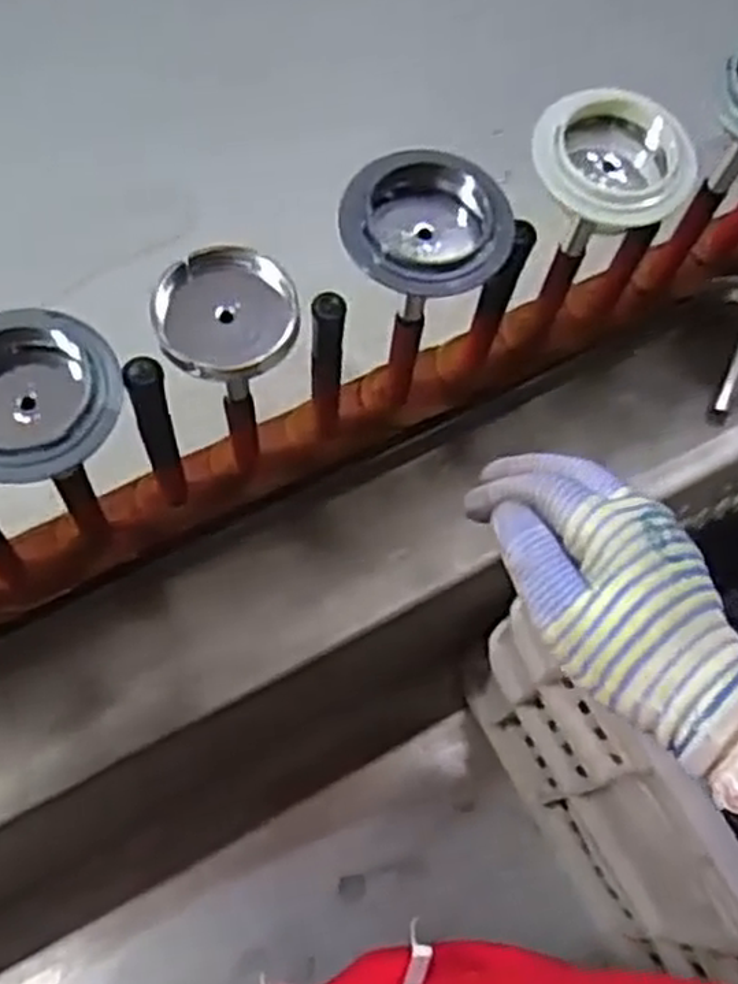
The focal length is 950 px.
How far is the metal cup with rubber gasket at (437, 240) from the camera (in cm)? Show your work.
Opposite edges: (338, 228), (516, 228)
Actual span ≈ 8.3 cm
Span in the image = 516 - 338 = 178 px
Distance from the camera = focal length × actual span / span in the image = 950 × 8.3 / 178 = 44.3 cm
